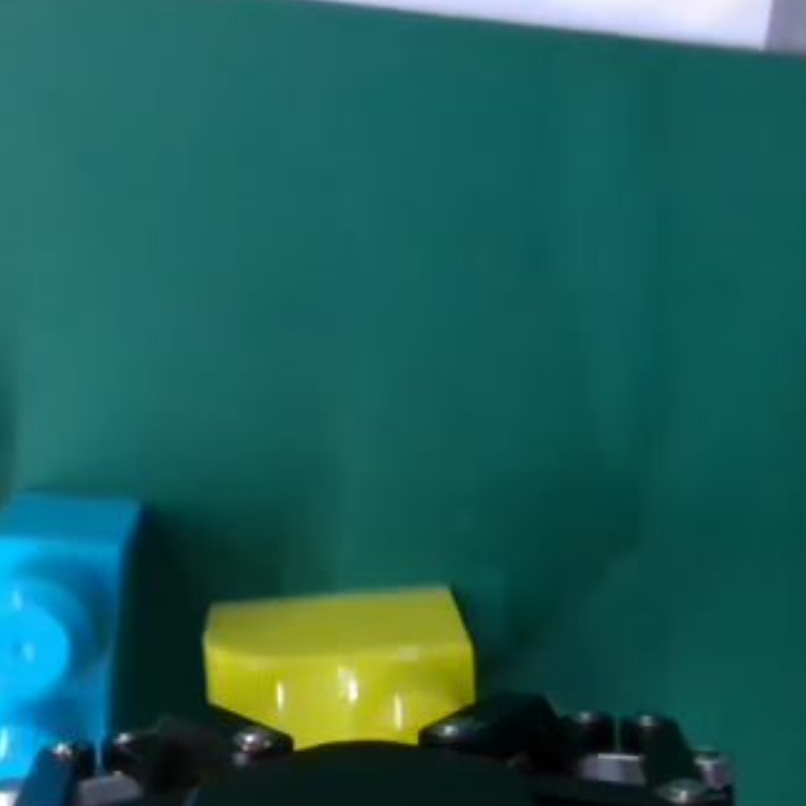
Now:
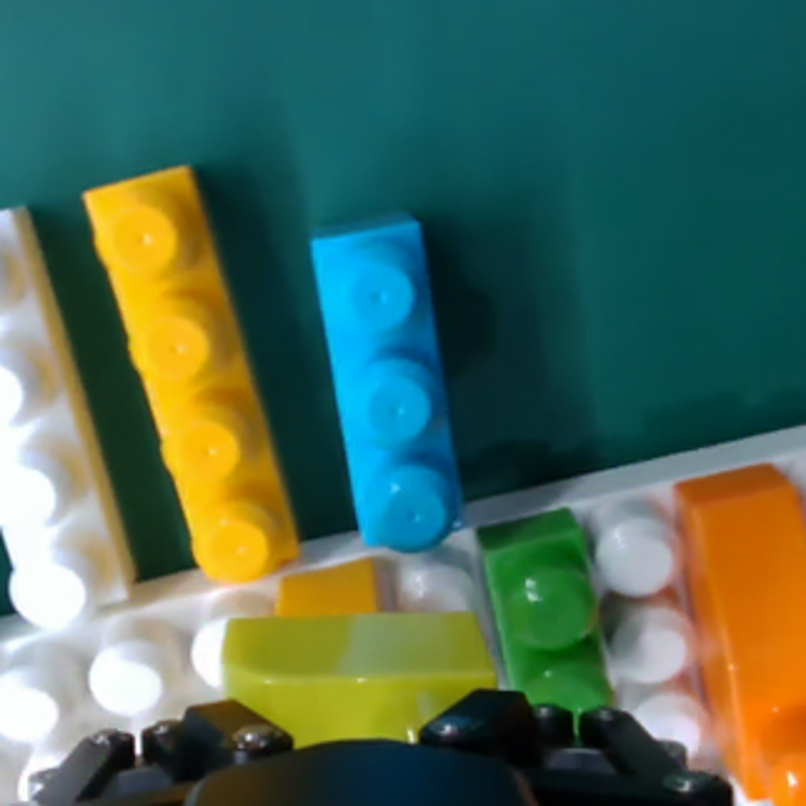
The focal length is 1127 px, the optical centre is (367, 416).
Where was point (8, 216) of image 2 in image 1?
out of view
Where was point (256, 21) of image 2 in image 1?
[7, 230]
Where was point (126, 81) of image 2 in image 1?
out of view
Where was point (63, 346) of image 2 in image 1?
out of view
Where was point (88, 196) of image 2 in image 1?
out of view
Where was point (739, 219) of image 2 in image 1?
[534, 605]
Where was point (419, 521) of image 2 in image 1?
out of view
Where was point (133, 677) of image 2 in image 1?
out of view
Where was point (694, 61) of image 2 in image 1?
[522, 417]
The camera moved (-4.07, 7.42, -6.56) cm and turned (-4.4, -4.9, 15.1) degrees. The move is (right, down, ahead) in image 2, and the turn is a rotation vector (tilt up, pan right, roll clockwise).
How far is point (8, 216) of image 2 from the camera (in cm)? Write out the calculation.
Match in image 1: out of view, so can't triangulate
Depth ~ 32.8 cm
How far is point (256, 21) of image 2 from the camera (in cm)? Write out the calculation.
Match in image 1: (7, 230)
Lens distortion: small
Corrected for the turn = (7, 230) rotated by (4.4, 4.9, -15.1) degrees = (59, 234)
Parallax in y = 234 - 21 = 213 px
Pixels from centre = 234 - 416 = -182 px
Depth = (focal length * move down - pixels from centre * move ahead) / parallax = (1127 * 7.42 - (-182) * (-6.56)) / 213 = (8362.34 - 1193.92) / 213 = 7168.42 / 213 = 33.7 cm
